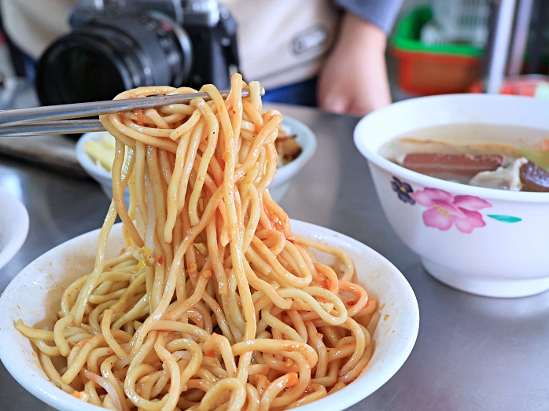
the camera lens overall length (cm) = 10
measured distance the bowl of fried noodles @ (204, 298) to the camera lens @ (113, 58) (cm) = 25
